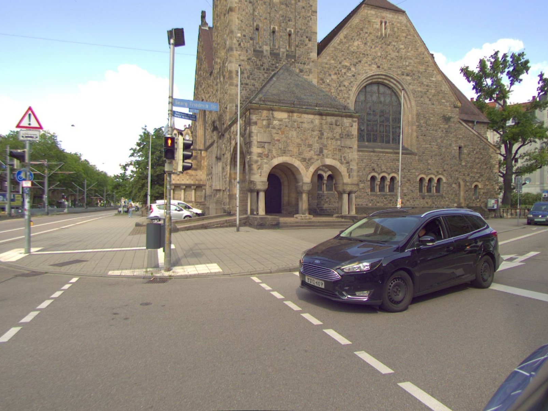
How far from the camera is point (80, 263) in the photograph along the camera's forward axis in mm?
8914

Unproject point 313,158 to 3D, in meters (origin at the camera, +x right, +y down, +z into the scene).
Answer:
(2.34, -2.72, 20.36)

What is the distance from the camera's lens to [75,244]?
12274 mm

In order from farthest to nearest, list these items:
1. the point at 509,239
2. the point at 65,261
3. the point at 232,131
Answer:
the point at 232,131, the point at 509,239, the point at 65,261

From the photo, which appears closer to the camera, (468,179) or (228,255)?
(228,255)

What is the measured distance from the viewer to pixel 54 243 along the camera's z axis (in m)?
12.9

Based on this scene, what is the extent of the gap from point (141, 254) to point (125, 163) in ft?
155

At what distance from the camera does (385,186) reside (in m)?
31.3

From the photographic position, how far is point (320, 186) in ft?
94.9

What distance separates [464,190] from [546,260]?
28394 mm

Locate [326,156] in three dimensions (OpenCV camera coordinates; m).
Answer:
(3.13, -2.86, 20.65)

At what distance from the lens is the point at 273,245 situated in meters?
11.8

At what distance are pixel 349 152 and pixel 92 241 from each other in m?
15.1

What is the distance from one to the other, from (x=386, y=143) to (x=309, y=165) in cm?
1401

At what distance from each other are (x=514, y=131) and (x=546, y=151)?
5111 millimetres

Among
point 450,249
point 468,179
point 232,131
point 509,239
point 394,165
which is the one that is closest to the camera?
point 450,249

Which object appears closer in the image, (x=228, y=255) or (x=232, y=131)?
(x=228, y=255)

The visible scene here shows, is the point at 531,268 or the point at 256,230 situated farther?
the point at 256,230

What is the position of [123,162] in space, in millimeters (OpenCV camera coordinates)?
(-23819, -6599, 52404)

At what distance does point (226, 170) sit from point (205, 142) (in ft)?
33.1

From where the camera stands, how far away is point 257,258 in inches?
376

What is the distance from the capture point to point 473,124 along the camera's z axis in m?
40.0

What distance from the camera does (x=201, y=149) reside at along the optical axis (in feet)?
110
